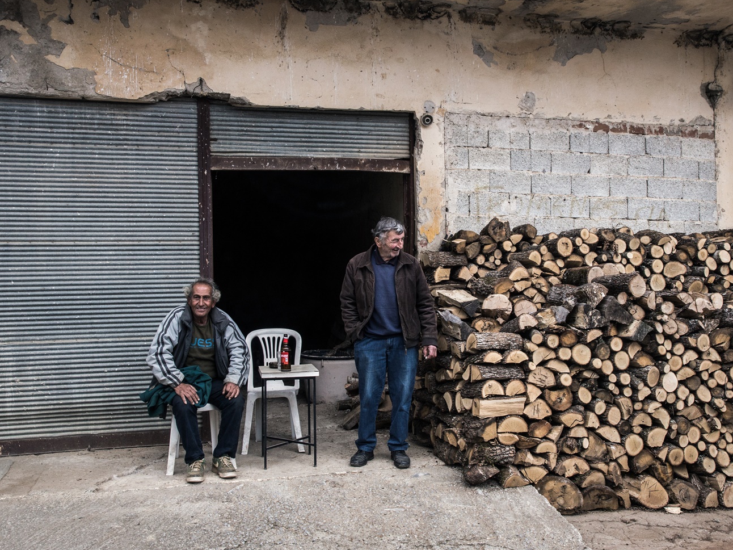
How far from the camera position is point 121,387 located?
6.36 m

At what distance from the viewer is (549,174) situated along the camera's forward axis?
23.0 feet

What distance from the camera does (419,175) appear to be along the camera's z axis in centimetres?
678

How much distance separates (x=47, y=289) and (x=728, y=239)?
6.01 m

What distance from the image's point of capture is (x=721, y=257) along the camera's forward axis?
19.3 feet

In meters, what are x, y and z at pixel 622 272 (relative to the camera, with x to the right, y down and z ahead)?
(2.11, -0.02, 5.62)

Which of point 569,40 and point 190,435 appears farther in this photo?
point 569,40

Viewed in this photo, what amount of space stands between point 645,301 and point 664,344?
0.36 m

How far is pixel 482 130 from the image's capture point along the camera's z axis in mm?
6888

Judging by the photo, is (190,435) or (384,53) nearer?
(190,435)

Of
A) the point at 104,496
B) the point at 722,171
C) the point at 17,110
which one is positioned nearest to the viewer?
the point at 104,496

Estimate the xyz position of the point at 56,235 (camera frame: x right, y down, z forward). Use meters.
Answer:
(-2.70, -0.35, 6.26)

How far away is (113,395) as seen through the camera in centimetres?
635

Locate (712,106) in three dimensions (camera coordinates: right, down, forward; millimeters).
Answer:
(3801, -1850, 7384)

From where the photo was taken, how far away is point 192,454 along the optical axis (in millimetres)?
5385

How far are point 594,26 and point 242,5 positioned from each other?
3.59 m

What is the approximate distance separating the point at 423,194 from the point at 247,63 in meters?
2.05

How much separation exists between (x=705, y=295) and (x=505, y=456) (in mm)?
2076

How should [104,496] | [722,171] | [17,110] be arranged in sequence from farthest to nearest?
1. [722,171]
2. [17,110]
3. [104,496]

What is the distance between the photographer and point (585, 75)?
7.12m

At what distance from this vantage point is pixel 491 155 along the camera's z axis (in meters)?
6.90

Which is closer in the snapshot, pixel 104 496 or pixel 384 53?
pixel 104 496

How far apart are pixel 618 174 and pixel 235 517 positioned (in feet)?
16.4
